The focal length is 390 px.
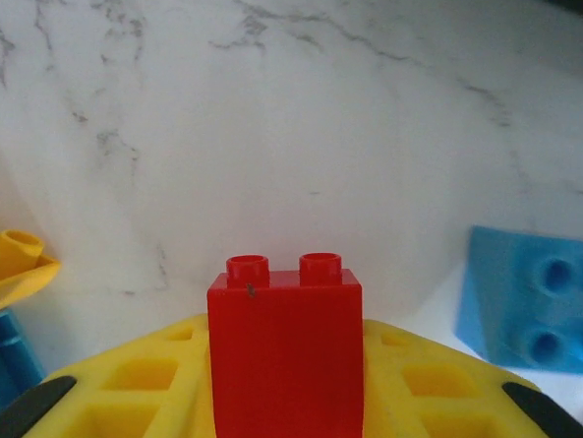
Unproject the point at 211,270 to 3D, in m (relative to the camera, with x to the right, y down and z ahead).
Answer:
(-0.021, 0.014, 0.102)

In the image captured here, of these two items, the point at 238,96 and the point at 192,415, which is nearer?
the point at 192,415

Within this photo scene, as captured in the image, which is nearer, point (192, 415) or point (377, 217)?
point (192, 415)

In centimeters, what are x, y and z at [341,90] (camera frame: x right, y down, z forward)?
(1.3, -3.3, 10.0)

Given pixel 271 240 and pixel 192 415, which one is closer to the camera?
pixel 192 415

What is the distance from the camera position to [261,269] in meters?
0.08

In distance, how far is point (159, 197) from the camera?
10.0 cm

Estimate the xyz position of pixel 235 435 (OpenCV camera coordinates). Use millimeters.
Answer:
(-12, 47, 82)

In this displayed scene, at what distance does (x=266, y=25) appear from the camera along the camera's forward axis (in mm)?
97

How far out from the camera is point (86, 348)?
102 mm

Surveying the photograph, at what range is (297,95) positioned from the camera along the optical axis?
99 millimetres

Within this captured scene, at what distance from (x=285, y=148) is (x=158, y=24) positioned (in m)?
0.04

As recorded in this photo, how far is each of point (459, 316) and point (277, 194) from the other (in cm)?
6.0

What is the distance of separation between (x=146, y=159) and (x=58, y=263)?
0.04 m

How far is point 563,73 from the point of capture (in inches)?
4.04

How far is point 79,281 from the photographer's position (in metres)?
0.10

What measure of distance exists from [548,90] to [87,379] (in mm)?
126

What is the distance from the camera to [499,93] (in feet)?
0.34

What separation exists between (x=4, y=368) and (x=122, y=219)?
0.04 metres

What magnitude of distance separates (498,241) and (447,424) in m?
0.05

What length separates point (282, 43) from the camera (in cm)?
9.8
